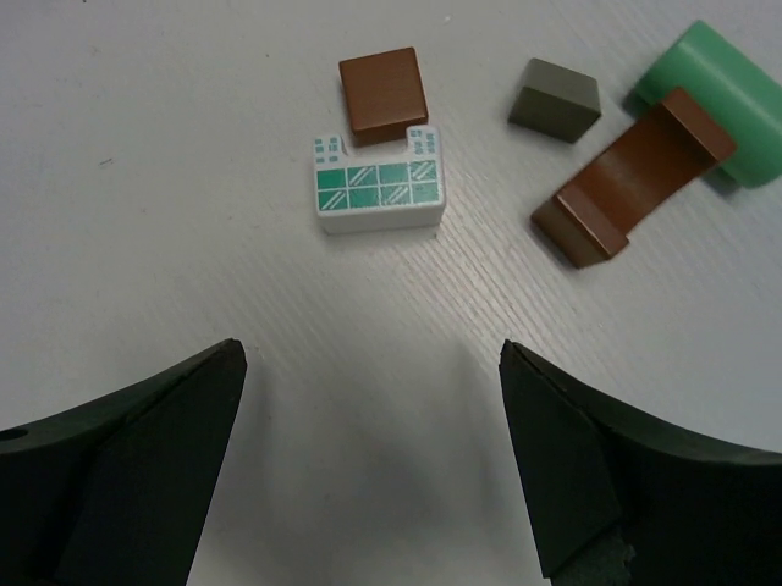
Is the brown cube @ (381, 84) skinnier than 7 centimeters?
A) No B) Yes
B) Yes
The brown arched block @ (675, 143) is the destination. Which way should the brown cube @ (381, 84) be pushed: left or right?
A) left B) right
B) right
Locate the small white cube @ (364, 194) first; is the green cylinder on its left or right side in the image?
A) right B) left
A) right
